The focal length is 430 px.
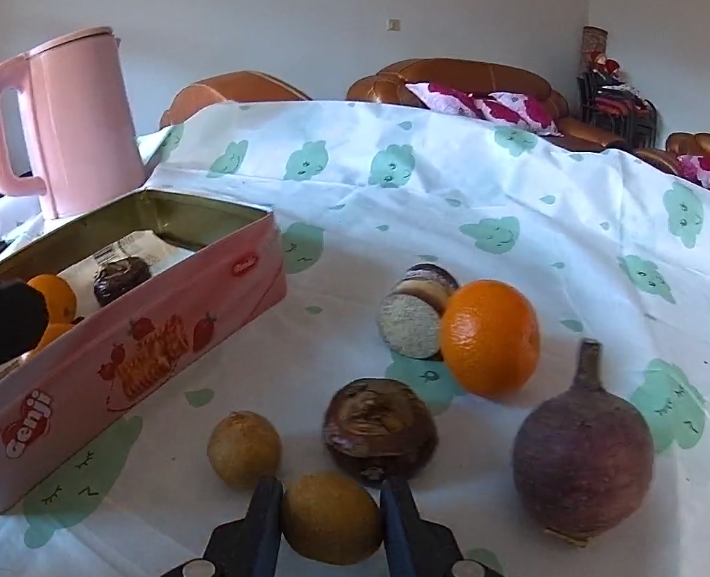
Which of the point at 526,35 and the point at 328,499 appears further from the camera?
the point at 526,35

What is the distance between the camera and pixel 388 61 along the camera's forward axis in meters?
2.691

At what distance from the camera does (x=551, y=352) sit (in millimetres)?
196

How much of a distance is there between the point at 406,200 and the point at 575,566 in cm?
30.4

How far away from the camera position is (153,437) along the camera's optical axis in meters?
0.151

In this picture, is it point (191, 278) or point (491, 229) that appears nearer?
point (191, 278)

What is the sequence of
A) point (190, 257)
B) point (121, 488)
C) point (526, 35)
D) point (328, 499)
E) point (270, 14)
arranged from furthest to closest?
point (526, 35), point (270, 14), point (190, 257), point (121, 488), point (328, 499)

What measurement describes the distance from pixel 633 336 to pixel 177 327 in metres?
0.230

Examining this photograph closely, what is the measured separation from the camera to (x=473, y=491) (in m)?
0.132

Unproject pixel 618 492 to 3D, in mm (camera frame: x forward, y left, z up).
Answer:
(92, -75, -51)

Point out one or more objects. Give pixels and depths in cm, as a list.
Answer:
- pink tin [156,345]: 17.1 cm
- purple fruit [581,456]: 10.0 cm
- cut fruit [409,316]: 18.4 cm
- dark brown fruit [379,428]: 13.2 cm

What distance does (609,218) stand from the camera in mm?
329

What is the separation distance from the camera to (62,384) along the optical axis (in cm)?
13.5

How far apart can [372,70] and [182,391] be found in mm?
2951

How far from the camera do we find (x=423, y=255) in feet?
0.913

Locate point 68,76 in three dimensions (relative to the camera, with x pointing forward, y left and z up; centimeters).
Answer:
(34.6, 29.3, 25.0)

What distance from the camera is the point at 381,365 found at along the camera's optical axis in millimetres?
188

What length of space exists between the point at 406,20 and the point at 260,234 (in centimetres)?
309.7
